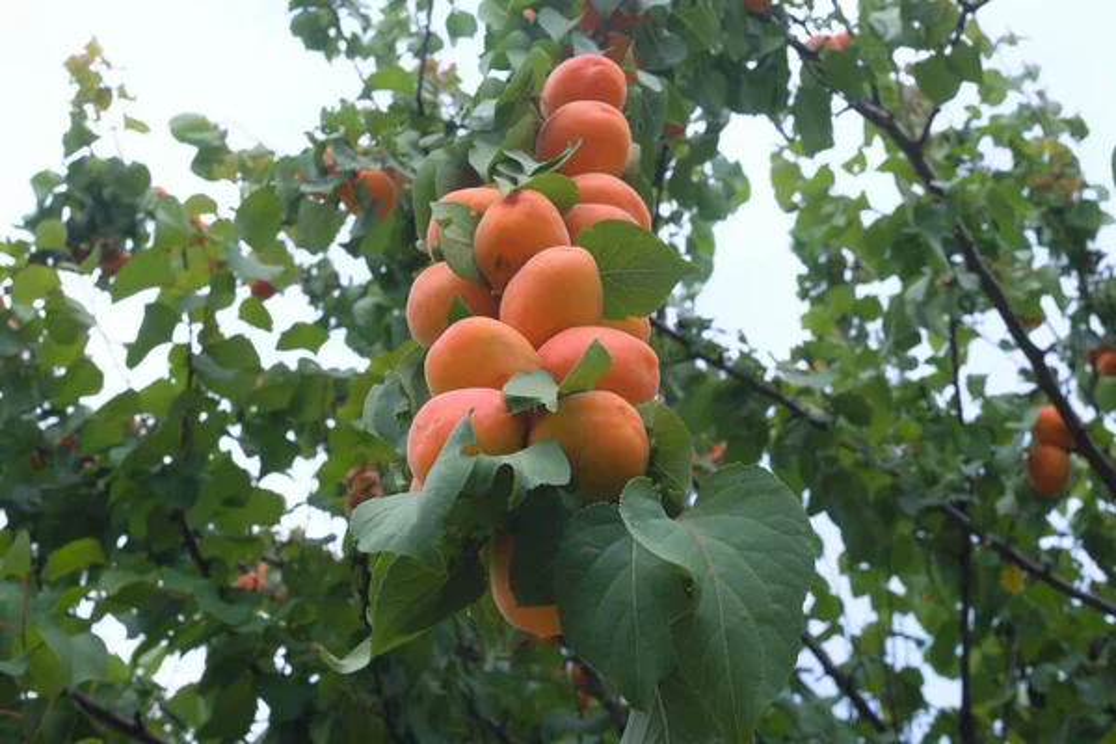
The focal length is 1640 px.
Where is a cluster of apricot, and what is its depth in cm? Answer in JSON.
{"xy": [540, 313], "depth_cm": 70.5}
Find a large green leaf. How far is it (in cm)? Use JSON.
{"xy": [733, 586], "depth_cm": 58.7}
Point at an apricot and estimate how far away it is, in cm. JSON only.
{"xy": [596, 441], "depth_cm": 64.1}
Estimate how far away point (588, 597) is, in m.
0.60
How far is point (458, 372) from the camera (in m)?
0.68
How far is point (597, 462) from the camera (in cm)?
64.3
